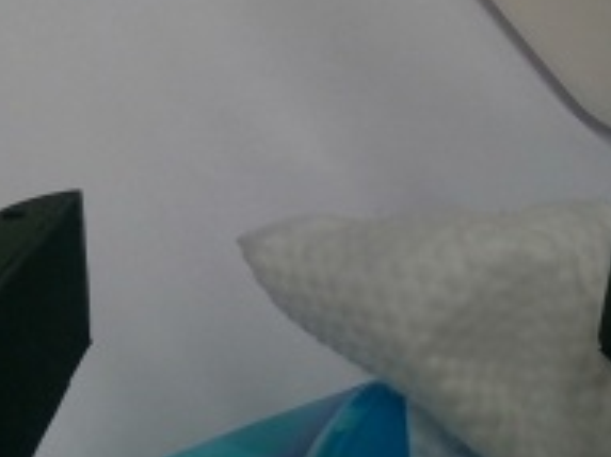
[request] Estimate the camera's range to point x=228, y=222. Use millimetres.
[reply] ~227 millimetres.
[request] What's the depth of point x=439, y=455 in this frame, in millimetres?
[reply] ~119 millimetres.
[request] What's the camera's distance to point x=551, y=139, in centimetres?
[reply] ~24.9 centimetres.
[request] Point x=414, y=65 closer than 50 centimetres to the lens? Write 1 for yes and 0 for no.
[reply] 1
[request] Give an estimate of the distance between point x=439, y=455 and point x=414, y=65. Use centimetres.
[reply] ~17.3 centimetres.
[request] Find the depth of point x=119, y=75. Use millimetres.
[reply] ~249 millimetres.
